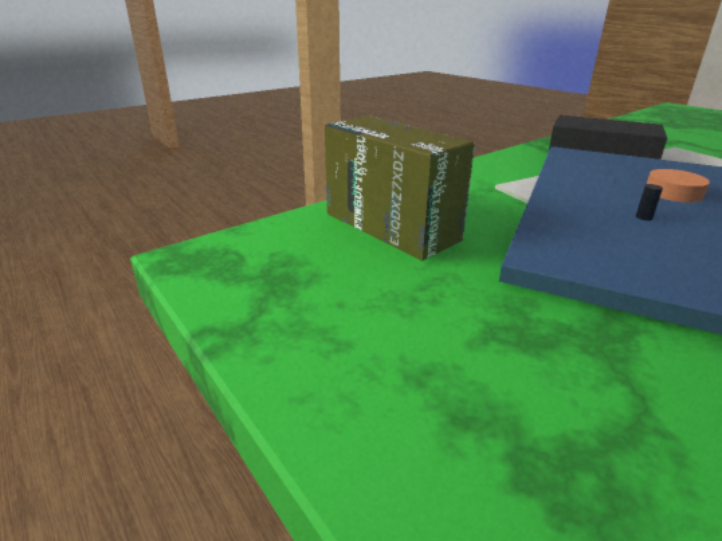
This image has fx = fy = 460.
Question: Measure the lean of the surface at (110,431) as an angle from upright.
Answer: Approximately 90 deg.

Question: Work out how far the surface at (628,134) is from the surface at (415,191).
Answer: Approximately 0.23 metres.

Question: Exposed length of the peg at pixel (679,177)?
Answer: Approximately 0.01 metres.

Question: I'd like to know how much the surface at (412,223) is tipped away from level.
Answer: Approximately 90 deg.

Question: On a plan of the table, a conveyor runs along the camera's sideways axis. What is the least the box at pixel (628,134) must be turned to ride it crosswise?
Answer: Approximately 64 deg.

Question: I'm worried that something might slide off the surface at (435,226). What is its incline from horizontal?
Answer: Approximately 90 deg.

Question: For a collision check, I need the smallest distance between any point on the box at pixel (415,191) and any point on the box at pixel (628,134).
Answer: Approximately 0.18 metres.

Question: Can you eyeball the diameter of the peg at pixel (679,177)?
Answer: Approximately 0.03 metres.

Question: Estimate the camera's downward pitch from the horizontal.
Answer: Approximately 31 deg.

